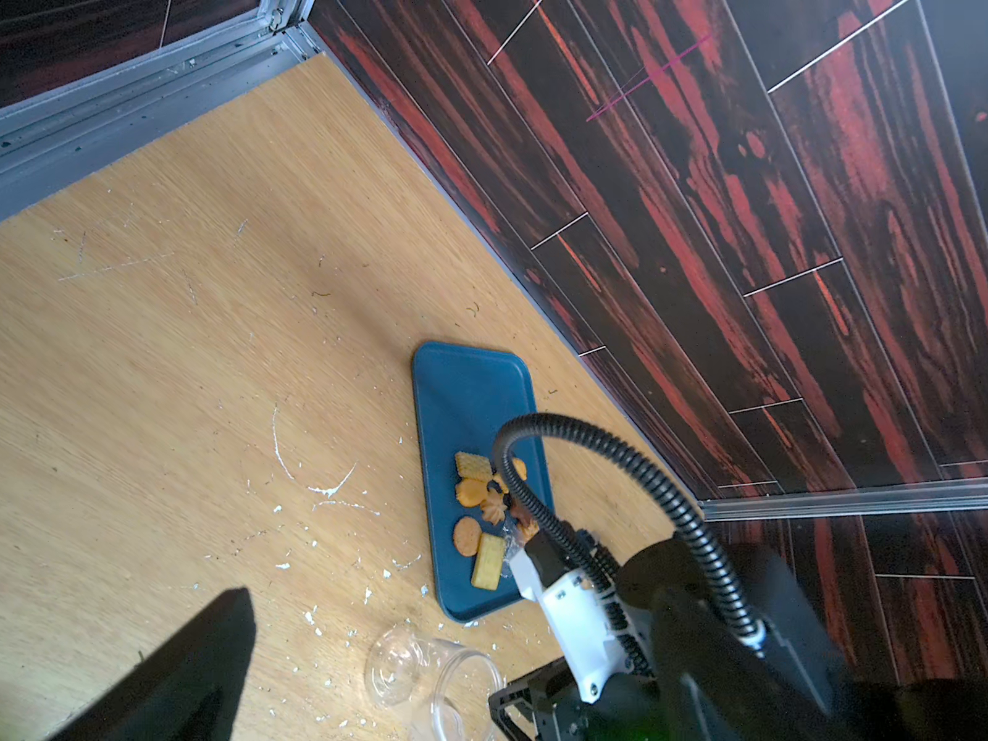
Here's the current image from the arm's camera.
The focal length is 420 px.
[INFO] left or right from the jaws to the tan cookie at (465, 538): Right.
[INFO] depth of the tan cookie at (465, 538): 49 cm.
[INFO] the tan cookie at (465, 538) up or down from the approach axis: Down.
